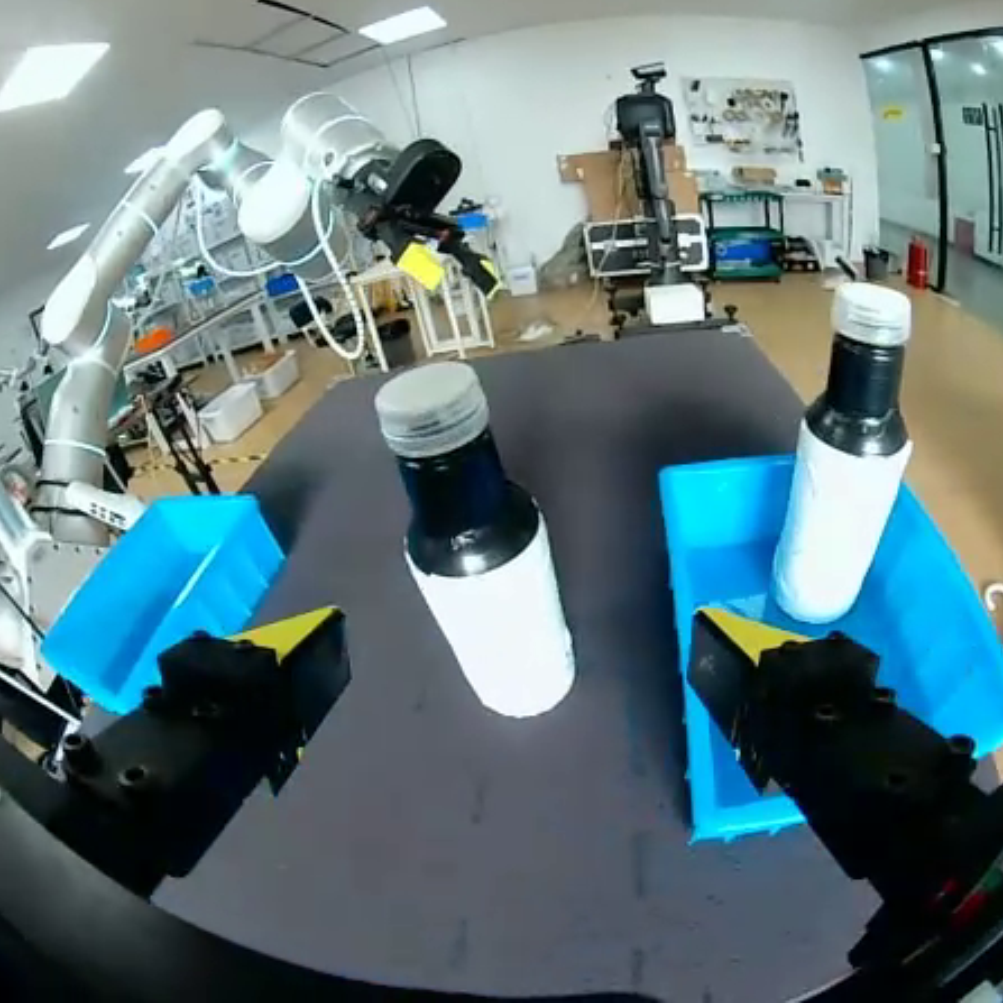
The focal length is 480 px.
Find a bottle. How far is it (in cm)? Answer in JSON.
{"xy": [479, 544], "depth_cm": 18.4}
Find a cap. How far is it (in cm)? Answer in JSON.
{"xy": [434, 409], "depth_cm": 15.9}
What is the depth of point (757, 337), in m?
2.46
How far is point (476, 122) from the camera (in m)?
3.36
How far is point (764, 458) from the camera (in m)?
0.30
